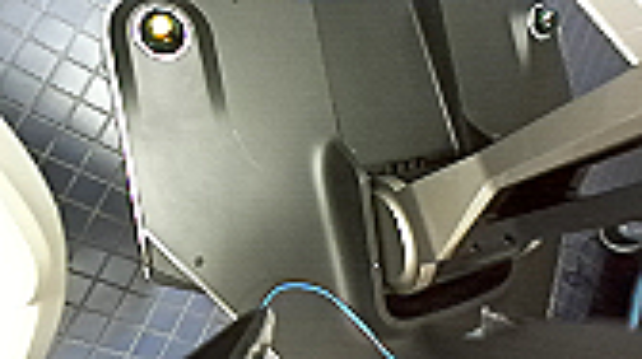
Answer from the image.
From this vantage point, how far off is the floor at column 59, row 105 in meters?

0.556m

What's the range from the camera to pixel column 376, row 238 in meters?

0.365m

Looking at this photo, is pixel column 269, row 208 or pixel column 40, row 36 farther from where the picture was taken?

pixel column 40, row 36

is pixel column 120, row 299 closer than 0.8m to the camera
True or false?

true

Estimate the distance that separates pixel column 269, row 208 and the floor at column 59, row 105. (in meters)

0.444m

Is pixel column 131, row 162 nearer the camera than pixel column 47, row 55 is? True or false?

true

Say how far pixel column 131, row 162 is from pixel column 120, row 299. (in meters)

0.390m

